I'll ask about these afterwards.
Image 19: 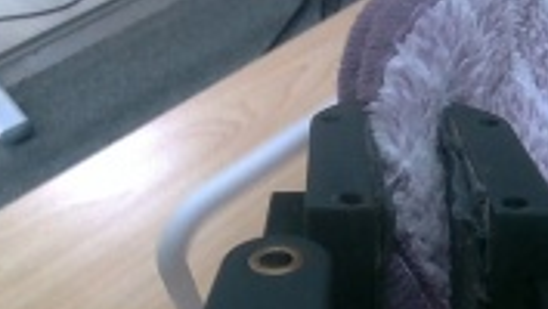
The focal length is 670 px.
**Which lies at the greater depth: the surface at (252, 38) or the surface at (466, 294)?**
surface at (252, 38)

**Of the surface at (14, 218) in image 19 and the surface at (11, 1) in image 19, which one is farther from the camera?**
surface at (11, 1) in image 19

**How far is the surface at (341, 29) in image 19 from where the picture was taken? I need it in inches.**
20.4

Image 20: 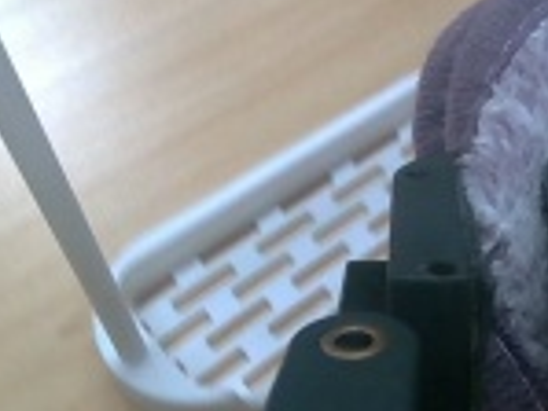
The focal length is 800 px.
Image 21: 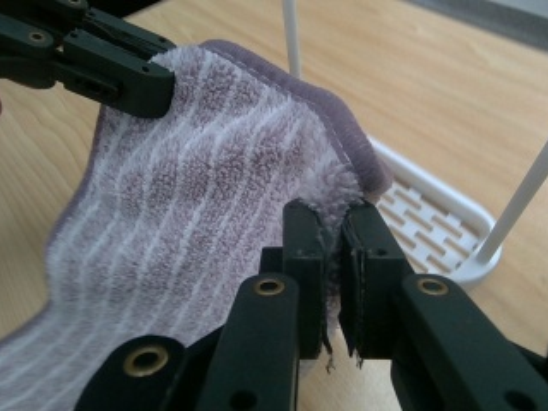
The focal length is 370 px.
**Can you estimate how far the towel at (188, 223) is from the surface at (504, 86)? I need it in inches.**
12.1

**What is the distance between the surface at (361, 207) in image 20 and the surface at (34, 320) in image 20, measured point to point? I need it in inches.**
4.2

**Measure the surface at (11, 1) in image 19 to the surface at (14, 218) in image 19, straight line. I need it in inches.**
62.3

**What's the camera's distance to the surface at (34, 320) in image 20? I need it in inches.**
10.2

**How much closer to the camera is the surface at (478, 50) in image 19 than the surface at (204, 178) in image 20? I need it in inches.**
7.1

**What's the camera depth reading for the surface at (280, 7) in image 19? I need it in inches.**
67.0

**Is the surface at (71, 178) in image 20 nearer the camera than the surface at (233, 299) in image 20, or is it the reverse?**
surface at (233, 299) in image 20

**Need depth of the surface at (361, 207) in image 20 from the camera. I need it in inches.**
10.7

